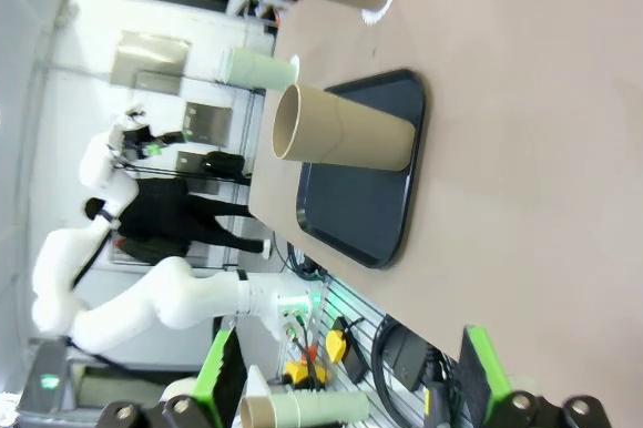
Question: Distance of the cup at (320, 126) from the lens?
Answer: 0.402 m

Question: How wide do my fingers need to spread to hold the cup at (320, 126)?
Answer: 0.072 m

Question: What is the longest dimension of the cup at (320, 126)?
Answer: 0.164 m

